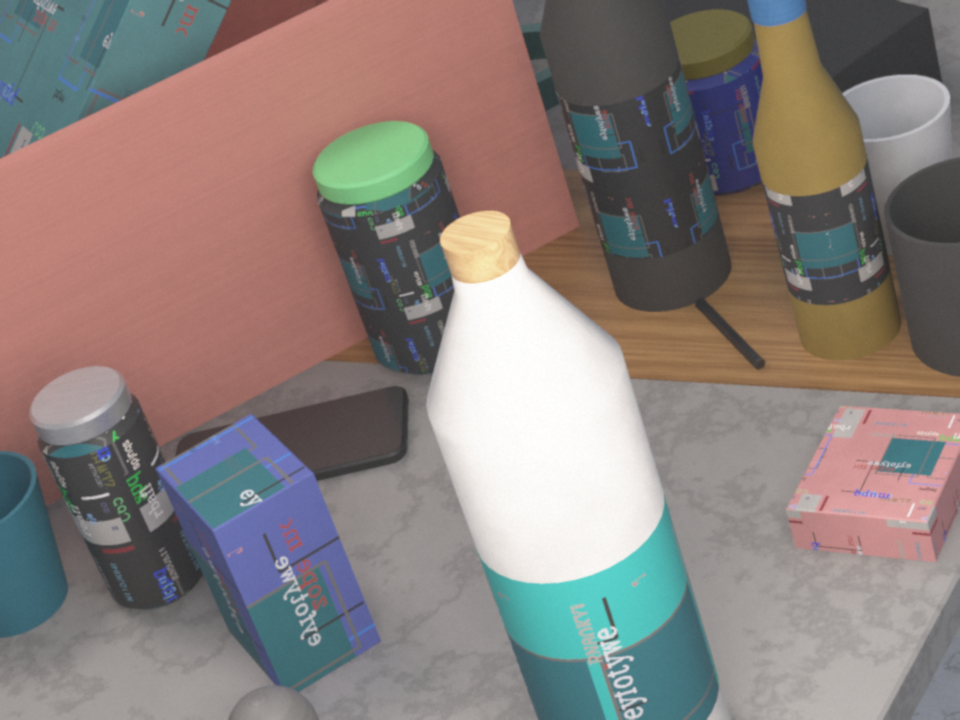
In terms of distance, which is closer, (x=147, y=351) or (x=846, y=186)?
(x=846, y=186)

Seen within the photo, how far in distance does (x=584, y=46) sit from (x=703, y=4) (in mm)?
307

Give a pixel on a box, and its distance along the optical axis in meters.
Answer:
(880, 485), 1.186 meters

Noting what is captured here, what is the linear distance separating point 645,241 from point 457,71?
165 millimetres

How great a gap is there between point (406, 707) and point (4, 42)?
2.152ft

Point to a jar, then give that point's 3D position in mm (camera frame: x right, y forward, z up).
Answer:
(114, 486), at (-202, 1262, -70)

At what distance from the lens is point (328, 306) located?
1.465m

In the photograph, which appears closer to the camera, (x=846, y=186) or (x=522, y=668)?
(x=522, y=668)

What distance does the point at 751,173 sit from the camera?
1493mm

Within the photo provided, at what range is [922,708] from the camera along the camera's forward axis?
2390mm

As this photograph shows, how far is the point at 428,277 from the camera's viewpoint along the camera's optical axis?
4.562ft

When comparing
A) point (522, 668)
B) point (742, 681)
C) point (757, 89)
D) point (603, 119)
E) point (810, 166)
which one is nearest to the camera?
point (522, 668)

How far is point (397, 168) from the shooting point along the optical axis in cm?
135.6

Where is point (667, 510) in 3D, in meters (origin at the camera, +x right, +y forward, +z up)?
(0.084, 1.025, -0.067)

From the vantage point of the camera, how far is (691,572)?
1216mm

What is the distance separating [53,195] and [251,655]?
303 mm

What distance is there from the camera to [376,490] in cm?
135.2

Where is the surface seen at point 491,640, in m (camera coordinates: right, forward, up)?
(0.006, 1.216, -0.149)

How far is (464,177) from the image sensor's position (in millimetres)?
1471
